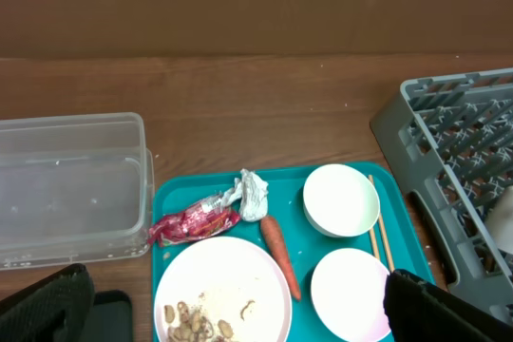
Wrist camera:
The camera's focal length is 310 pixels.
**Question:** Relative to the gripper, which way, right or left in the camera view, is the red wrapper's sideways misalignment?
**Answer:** left

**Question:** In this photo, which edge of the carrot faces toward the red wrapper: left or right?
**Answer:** left

